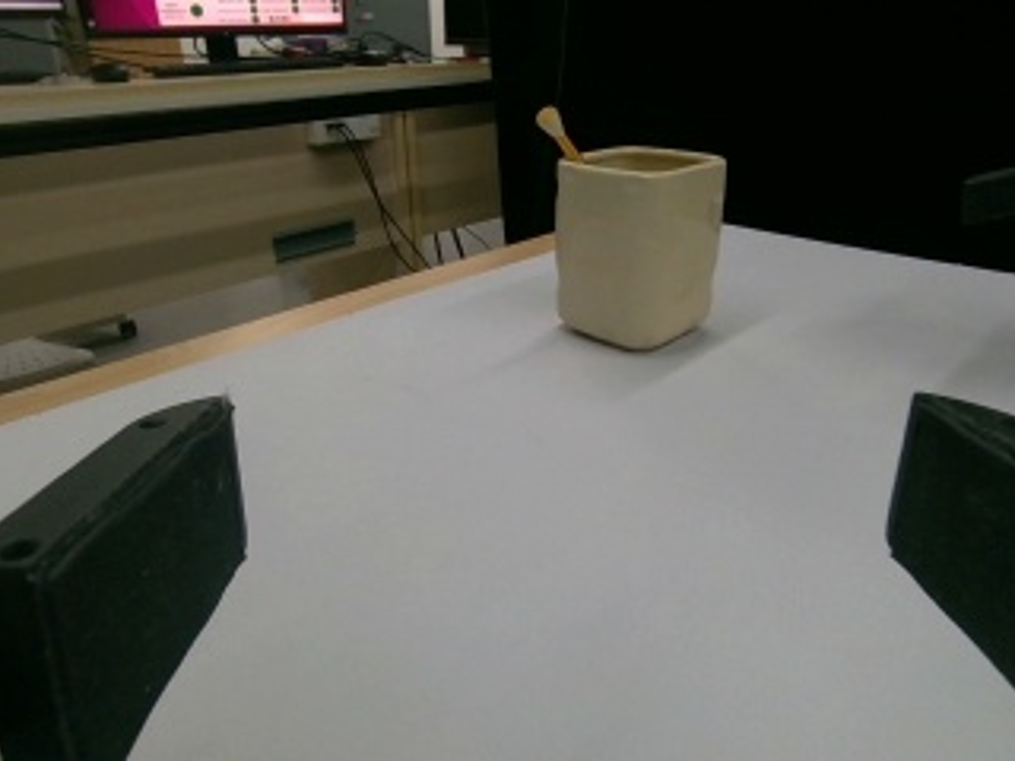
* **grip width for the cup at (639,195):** 10cm.
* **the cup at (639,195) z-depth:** 37cm.
